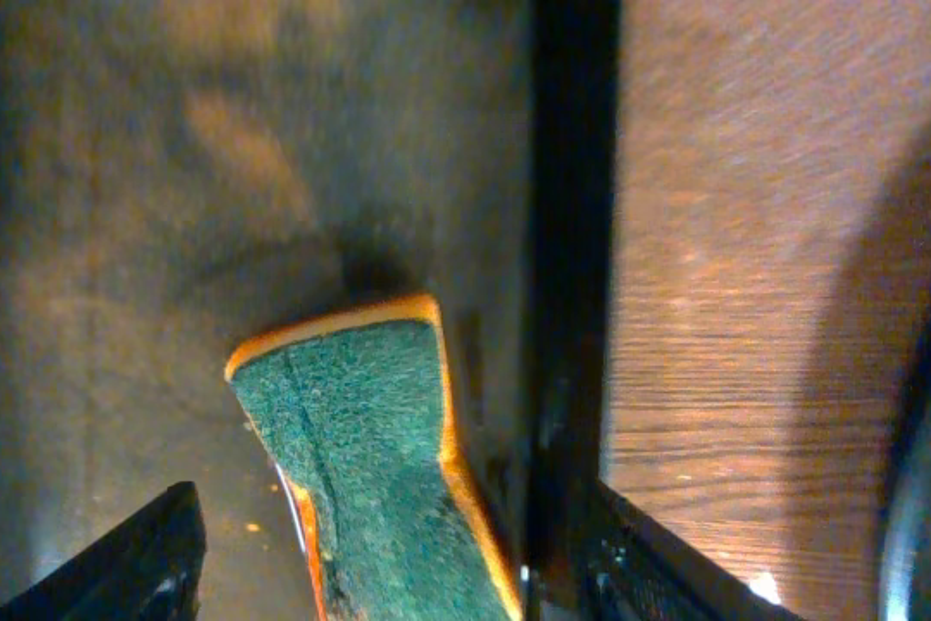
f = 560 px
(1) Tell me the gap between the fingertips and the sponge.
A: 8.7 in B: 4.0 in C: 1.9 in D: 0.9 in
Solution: C: 1.9 in
